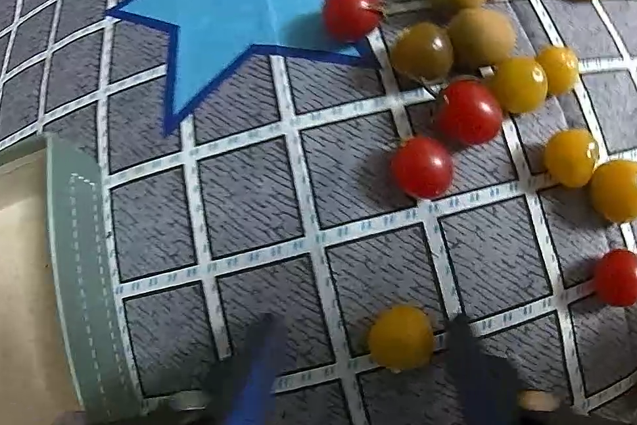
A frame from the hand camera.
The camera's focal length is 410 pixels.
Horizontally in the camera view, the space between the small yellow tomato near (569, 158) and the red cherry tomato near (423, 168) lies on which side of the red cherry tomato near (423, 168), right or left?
right
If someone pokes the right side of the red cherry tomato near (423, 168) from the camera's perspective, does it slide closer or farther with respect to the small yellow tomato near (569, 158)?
farther
